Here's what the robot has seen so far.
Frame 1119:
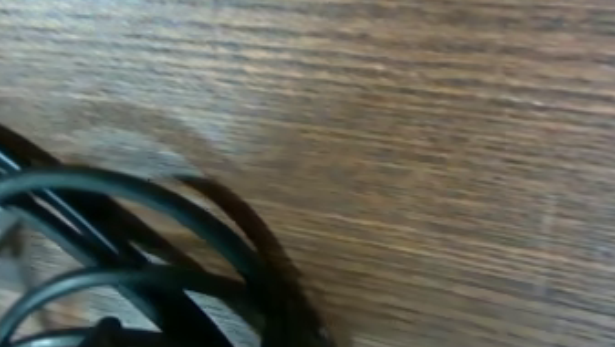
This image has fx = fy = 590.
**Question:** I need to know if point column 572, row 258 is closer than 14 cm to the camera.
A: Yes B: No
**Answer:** A

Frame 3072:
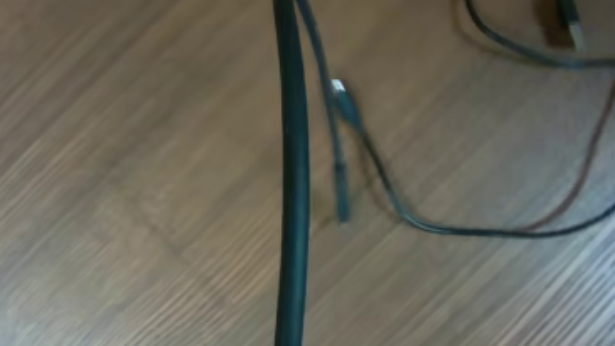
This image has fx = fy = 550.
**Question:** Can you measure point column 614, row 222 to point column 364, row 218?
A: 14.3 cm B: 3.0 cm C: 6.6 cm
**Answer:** A

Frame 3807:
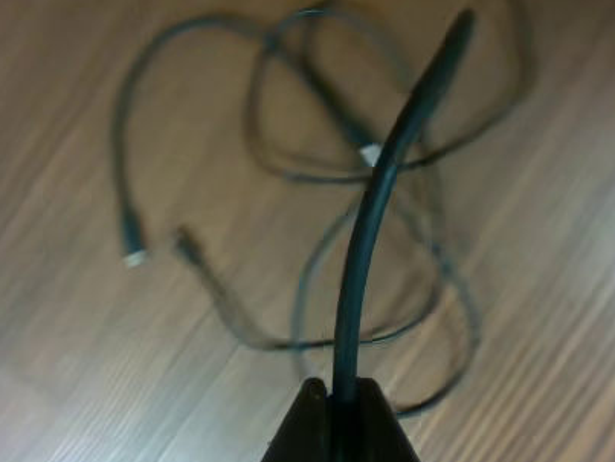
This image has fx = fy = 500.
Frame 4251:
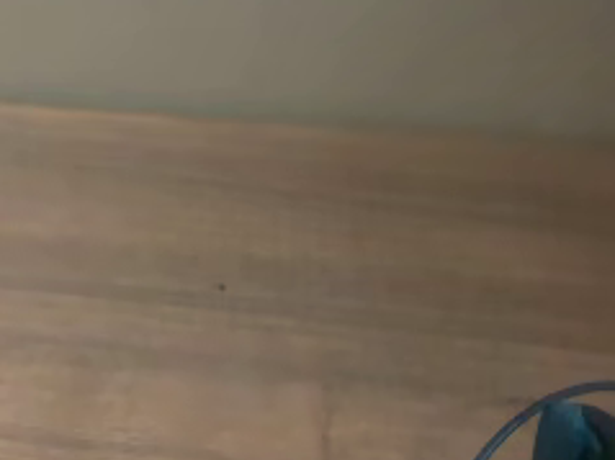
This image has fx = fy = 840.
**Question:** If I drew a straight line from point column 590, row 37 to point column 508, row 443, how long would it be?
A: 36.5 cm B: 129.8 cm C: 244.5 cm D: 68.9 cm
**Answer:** A

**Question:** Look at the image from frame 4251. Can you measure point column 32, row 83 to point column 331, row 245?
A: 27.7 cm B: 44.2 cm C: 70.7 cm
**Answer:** A

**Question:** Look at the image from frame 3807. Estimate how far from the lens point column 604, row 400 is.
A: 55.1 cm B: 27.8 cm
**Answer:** B

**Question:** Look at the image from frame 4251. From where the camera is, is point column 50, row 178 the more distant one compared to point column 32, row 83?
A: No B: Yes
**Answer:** A

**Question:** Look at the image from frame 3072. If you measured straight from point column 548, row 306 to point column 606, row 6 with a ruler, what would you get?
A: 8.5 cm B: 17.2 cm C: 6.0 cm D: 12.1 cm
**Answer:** B

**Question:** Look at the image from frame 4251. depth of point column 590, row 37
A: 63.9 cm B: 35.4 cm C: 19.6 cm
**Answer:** A

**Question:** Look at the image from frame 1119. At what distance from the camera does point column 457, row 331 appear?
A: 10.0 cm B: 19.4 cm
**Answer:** A

